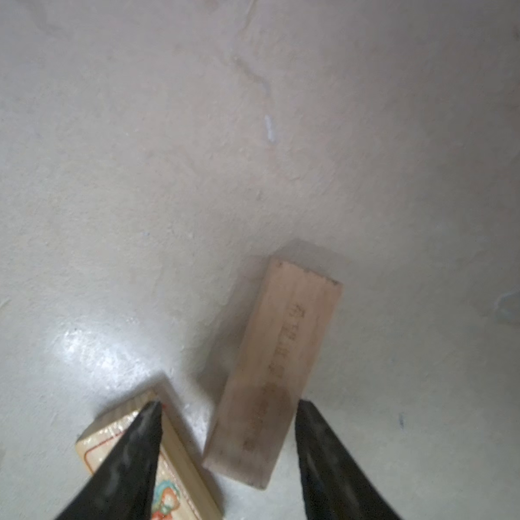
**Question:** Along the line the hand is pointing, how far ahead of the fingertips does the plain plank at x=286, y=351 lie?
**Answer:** 1.5cm forward.

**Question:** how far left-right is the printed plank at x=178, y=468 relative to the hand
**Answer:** Close to 1.8cm left.

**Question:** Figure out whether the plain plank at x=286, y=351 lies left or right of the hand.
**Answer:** Right, that's it.

